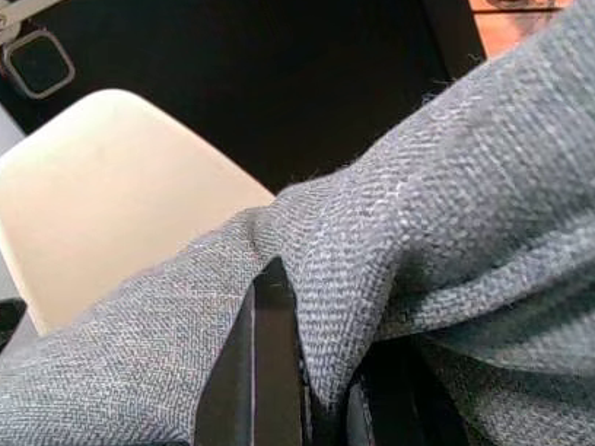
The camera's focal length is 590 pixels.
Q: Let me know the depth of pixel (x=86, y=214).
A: Around 0.663 m.
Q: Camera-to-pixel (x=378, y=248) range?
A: Around 0.068 m.
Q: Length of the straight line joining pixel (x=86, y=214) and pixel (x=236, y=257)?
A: Around 0.590 m.
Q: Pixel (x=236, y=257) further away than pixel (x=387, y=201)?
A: Yes.
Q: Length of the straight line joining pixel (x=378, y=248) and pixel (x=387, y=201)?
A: Around 0.006 m.
